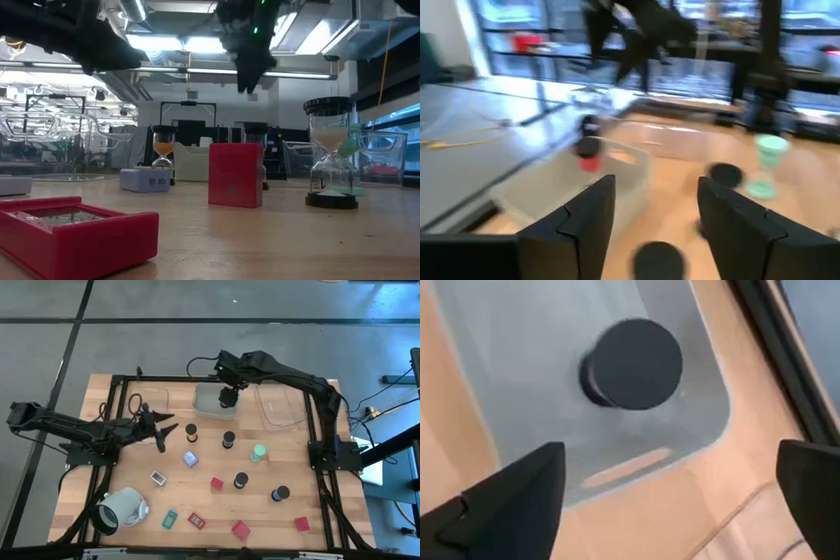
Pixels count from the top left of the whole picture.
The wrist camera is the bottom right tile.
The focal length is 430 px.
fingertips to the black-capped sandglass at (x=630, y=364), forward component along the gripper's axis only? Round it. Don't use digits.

four inches

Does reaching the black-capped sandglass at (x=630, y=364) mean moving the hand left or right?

left

